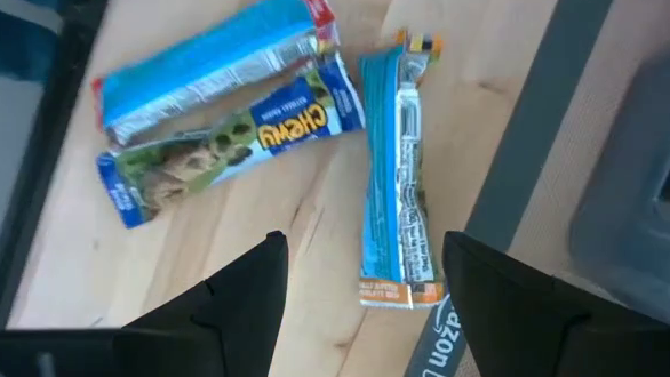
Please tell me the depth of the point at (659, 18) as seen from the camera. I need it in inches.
7.0 in.
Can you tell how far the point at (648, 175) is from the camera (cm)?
18.2 cm.
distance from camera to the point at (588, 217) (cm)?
18.7 cm.
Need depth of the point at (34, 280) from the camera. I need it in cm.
21.0 cm.
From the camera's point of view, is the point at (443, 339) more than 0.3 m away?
No.
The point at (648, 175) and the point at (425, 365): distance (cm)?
14.8 cm.
